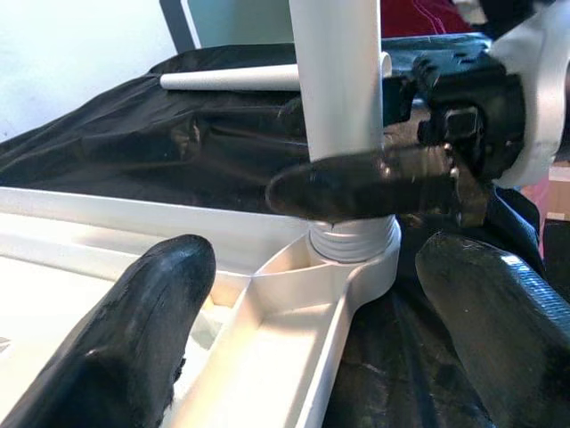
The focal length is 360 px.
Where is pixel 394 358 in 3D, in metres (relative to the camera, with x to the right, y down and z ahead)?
(0.054, 0.072, 0.182)

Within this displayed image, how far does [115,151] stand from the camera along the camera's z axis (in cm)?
46.7

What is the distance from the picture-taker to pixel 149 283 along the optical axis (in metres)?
0.07

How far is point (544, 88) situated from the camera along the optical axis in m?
0.13

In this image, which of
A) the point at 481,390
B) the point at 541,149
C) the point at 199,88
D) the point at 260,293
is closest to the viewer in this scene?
the point at 481,390

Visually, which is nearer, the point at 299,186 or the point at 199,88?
the point at 299,186

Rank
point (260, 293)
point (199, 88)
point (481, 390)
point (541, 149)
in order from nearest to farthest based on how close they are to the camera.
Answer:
point (481, 390) < point (541, 149) < point (260, 293) < point (199, 88)

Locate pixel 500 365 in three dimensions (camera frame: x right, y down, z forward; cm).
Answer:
(4.1, 2.9, 6.9)

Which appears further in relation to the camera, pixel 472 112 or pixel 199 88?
pixel 199 88

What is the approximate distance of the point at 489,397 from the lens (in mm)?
75

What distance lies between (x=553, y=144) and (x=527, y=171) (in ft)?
0.04

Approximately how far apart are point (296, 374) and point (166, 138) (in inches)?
13.86

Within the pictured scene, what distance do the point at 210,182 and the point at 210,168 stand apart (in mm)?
22

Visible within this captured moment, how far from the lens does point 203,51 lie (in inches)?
31.98

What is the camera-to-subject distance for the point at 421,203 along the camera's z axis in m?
0.15

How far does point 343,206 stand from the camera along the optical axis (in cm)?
15.3

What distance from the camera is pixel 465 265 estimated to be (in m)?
0.08

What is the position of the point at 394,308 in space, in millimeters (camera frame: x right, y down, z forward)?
(60, 53, 204)

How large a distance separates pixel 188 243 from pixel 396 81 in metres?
0.14

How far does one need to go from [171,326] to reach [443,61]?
15.4 cm

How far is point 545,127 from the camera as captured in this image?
0.13 meters

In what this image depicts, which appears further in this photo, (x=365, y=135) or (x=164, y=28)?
(x=164, y=28)

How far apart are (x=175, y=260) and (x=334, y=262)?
130 millimetres
